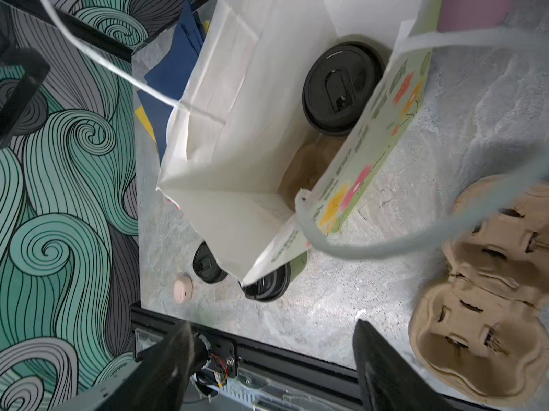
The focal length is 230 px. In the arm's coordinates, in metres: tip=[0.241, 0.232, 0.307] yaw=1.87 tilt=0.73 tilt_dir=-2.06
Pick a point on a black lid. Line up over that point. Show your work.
Black lid: pixel (345, 74)
Spot straight below the gripper: (375, 242)
Offset right in the picture ≈ -0.007 m
Offset up in the picture ≈ 0.177 m
Picture right, in the arm's axes = (cos(yaw), sin(yaw)) = (cos(1.87), sin(1.87)) = (-0.295, 0.956)
Picture up, in the arm's axes = (-sin(yaw), cos(yaw)) = (-0.956, -0.295)
Move = offset right × picture right + offset up × picture up = -0.007 × (-0.295, 0.956) + 0.177 × (-0.956, -0.295) = (-0.167, -0.059) m
Goal = tip + move = (0.241, 0.232) + (-0.167, -0.059) = (0.074, 0.173) m
Distance to move = √((-0.167)² + (-0.059)²) = 0.177 m
Lined up before the move (within 0.02 m)? 0.177 ≥ 0.02, so no
